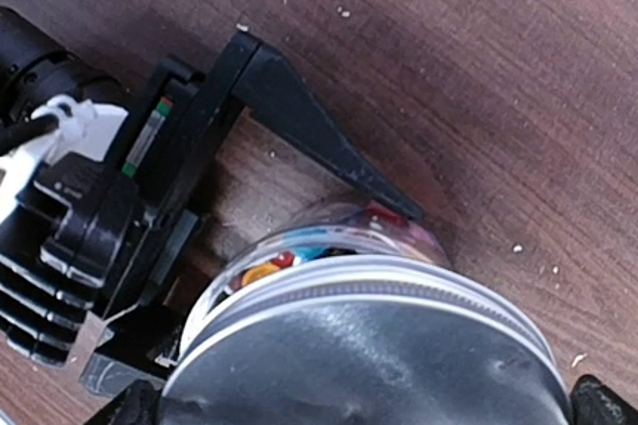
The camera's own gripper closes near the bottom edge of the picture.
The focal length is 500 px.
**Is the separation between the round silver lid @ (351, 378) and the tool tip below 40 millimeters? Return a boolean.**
true

